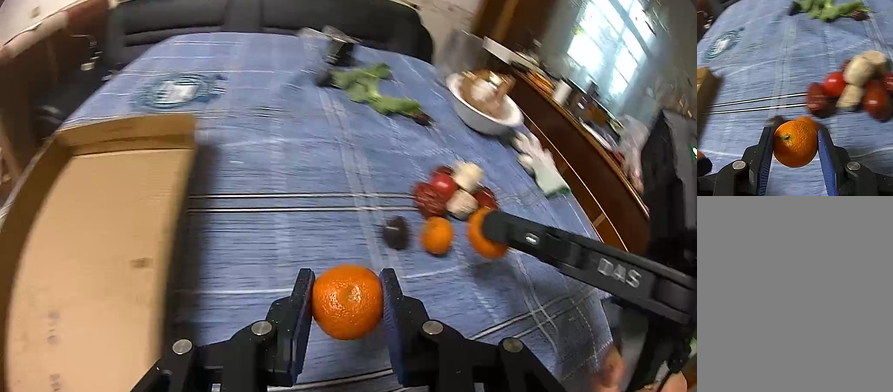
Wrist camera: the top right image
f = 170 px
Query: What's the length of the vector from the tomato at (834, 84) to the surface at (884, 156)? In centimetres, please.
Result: approx. 9.5 cm
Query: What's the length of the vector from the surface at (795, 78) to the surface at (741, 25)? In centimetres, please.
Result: approx. 33.7 cm
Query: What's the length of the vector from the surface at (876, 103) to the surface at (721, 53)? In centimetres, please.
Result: approx. 39.5 cm
